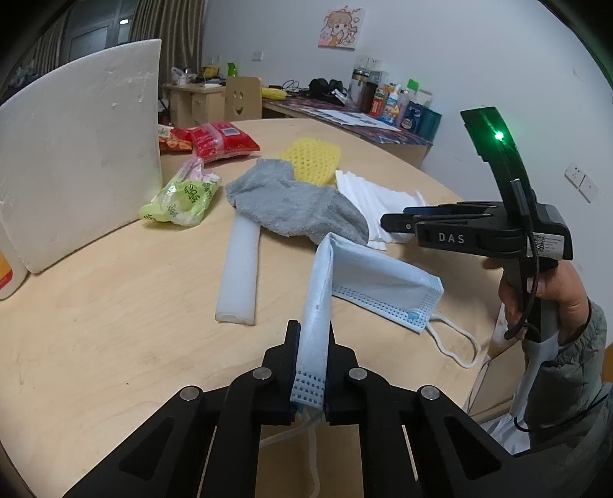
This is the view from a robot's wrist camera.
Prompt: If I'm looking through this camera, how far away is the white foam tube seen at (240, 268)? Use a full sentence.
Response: In camera coordinates, the white foam tube seen at (240, 268) has a depth of 15.2 cm.

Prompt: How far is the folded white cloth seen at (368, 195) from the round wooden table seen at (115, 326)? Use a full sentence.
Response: The 3D distance between the folded white cloth seen at (368, 195) and the round wooden table seen at (115, 326) comes to 27.1 cm.

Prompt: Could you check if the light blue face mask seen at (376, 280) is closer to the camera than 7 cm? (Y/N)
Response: N

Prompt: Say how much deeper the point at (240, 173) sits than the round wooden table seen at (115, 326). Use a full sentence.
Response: Along the optical axis, the point at (240, 173) lies beyond the round wooden table seen at (115, 326) by 15.4 cm.

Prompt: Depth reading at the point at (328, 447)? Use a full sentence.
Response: Looking through the camera, the point at (328, 447) is about 9.2 cm away.

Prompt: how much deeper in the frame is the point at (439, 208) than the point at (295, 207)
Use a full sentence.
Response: Along the optical axis, the point at (439, 208) lies beyond the point at (295, 207) by 3.3 cm.

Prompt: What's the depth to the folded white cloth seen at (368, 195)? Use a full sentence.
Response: The estimated depth of the folded white cloth seen at (368, 195) from the camera is 25.9 cm.

